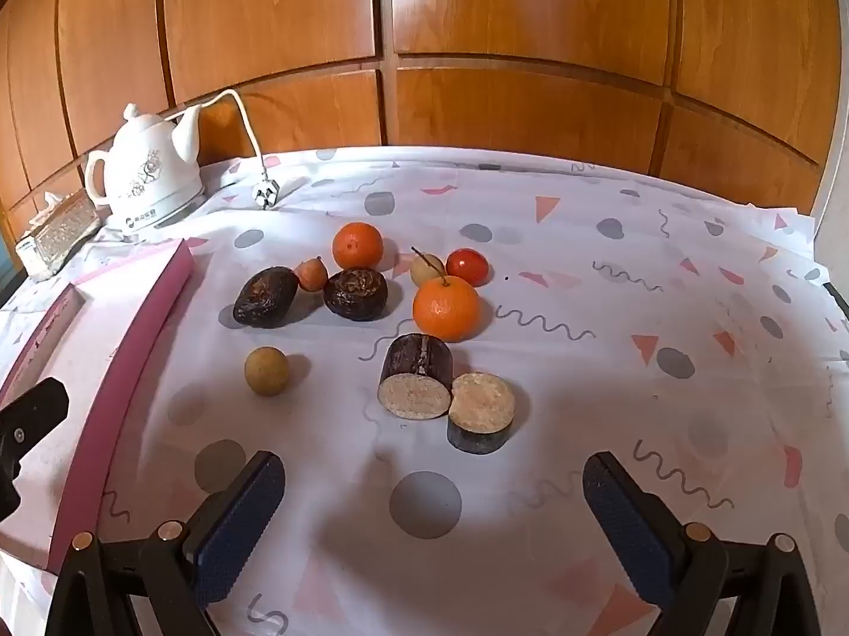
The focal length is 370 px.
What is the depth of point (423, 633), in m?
0.10
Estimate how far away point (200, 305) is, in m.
0.24
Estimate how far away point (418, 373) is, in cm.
15.8
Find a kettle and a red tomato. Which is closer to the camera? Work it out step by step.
Kettle: at (152, 174), depth ~ 33.0 cm
Red tomato: at (465, 264), depth ~ 25.1 cm
Depths: 25.1 < 33.0
Closer: red tomato
